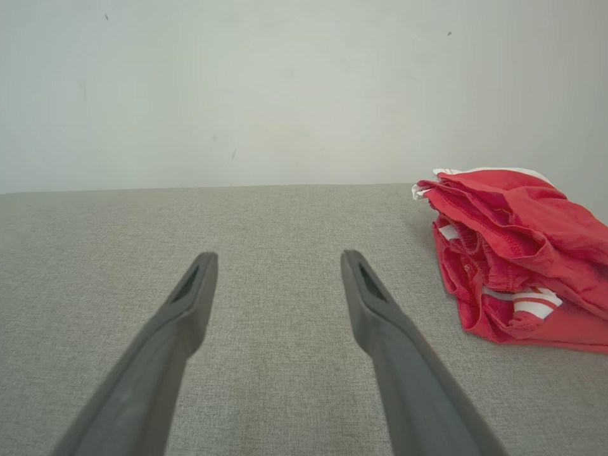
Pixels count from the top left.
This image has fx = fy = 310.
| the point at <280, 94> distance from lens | 57.7 centimeters |
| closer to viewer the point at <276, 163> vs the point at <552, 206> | the point at <552, 206> |
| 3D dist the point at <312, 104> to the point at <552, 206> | 41.7 centimeters |
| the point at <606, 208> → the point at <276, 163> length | 72.5 centimeters |
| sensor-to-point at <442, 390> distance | 6.1 centimeters |
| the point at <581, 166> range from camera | 64.4 centimeters |
